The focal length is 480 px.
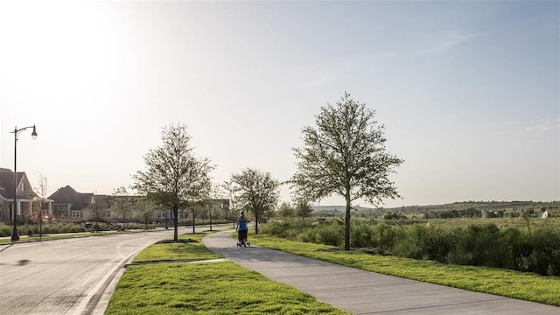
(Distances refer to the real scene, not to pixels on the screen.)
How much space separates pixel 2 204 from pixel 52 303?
58.0 meters

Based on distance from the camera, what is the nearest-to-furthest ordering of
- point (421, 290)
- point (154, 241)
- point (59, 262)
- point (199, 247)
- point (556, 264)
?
point (421, 290)
point (556, 264)
point (59, 262)
point (199, 247)
point (154, 241)

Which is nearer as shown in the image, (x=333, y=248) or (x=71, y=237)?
(x=333, y=248)

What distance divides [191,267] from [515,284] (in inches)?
324

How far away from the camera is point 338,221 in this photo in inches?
1323

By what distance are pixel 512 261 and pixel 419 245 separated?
3.52m

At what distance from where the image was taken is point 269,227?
39.8m

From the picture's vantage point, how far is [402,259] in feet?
50.4

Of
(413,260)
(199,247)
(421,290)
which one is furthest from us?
(199,247)

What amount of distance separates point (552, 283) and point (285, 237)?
77.0 feet

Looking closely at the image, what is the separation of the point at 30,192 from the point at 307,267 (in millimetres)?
63705

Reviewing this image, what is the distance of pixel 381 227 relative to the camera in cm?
2145

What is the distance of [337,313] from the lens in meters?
7.30

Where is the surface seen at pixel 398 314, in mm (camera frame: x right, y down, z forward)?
(1833, 2428, 7402)

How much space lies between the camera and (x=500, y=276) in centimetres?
1102

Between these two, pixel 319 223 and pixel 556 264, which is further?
pixel 319 223

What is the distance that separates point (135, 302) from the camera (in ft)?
28.5

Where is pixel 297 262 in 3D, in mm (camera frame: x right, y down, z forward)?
(573, 3342, 15305)

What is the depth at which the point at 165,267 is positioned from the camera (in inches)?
539

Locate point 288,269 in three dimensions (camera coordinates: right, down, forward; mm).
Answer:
(232, 3118, 13383)

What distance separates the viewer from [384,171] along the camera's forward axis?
21.1 m

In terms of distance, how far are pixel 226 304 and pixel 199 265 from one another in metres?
6.07

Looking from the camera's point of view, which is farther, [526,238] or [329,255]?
[329,255]
